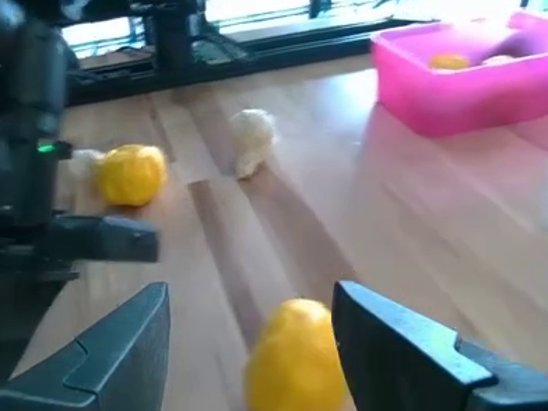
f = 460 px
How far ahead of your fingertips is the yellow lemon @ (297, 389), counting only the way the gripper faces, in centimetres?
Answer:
about 6.7 cm
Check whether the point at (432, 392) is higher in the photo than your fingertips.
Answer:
no
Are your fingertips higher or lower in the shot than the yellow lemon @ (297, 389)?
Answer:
higher
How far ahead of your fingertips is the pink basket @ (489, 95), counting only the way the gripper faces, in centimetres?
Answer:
about 32.6 cm
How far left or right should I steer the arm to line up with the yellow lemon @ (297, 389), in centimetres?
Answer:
right by 2.5 cm
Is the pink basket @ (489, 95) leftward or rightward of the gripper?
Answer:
right
